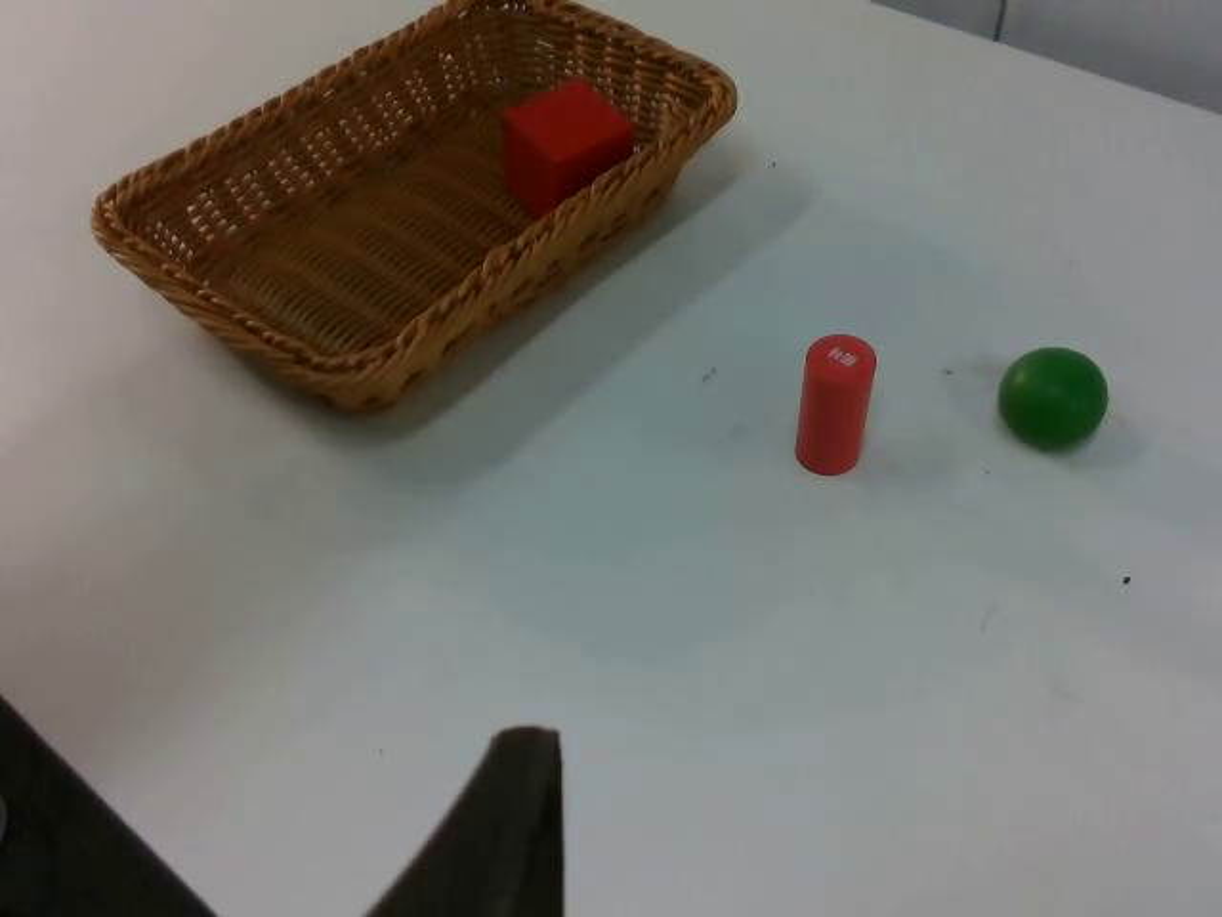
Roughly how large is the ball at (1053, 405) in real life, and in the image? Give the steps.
True span ≈ 4.3 cm
Edge pixels: (1053, 348), (1053, 449)
Span in pixels = 449 - 348 = 101 px
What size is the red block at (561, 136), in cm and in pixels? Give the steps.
True span ≈ 6.5 cm
Edge pixels: (506, 175), (610, 103)
Span in pixels = √((610 - 506)² + (175 - 103)²) = 126 px
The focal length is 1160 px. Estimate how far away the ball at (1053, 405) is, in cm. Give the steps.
Distance = focal length · true span / span in pixels = 1160 · 4.3 / 101 = 49.4 cm
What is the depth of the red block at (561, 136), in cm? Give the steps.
Distance = focal length · true span / span in pixels = 1160 · 6.5 / 126 = 59.8 cm
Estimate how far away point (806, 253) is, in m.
0.61
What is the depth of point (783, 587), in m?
0.47
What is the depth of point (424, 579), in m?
0.48
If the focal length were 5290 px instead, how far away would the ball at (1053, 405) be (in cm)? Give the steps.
Distance = focal length · true span / span in pixels = 5290 · 4.3 / 101 = 225.2 cm
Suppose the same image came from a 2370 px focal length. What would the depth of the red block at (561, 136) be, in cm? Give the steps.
Distance = focal length · true span / span in pixels = 2370 · 6.5 / 126 = 122.3 cm
